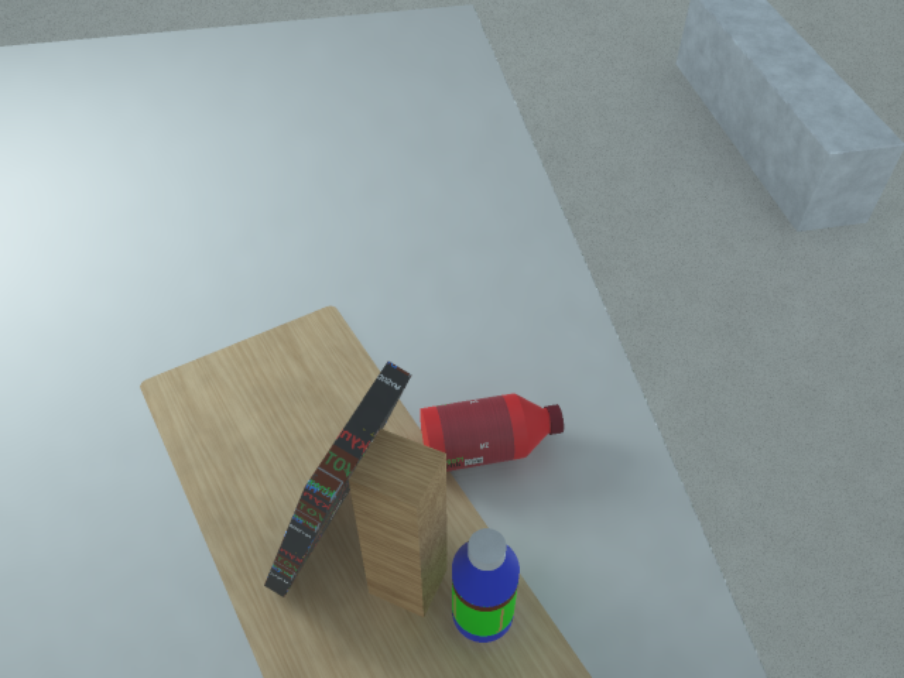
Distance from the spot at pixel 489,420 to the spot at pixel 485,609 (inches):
7.6 inches
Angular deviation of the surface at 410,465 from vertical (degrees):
90°
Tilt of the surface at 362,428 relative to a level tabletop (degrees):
19°
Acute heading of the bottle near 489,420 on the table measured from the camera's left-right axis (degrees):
11°
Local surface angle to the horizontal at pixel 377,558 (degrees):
90°
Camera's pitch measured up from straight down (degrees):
42°
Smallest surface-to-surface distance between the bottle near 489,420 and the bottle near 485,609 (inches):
4.3 inches
